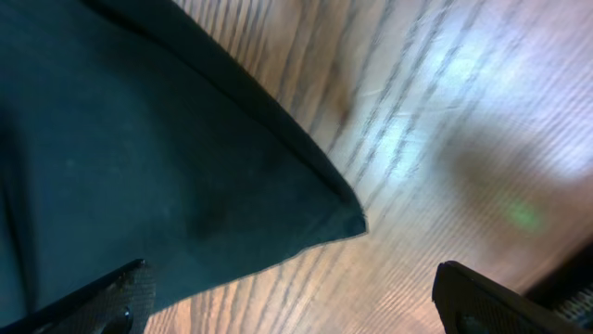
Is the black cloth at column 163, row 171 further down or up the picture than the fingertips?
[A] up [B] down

[A] up

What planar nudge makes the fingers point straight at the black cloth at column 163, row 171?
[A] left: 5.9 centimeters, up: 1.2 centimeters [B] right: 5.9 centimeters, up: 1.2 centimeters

[A] left: 5.9 centimeters, up: 1.2 centimeters

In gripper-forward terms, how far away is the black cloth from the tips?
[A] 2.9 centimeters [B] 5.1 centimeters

[B] 5.1 centimeters

